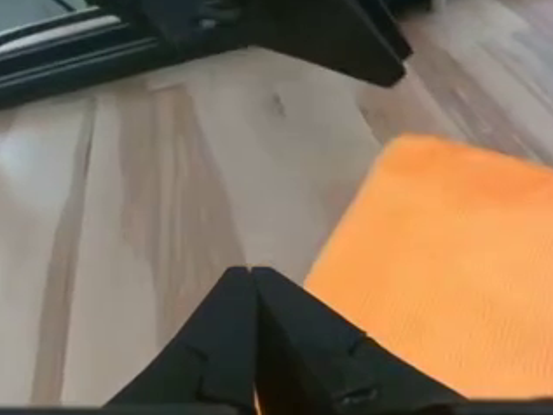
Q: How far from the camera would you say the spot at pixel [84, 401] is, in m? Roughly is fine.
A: around 0.23 m
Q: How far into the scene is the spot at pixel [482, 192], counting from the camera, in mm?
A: around 292 mm
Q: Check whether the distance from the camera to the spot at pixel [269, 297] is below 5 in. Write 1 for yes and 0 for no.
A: 1
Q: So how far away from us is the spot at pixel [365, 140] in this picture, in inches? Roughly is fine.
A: around 13 in
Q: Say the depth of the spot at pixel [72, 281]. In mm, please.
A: around 286 mm
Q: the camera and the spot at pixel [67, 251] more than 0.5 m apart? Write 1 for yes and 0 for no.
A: 0
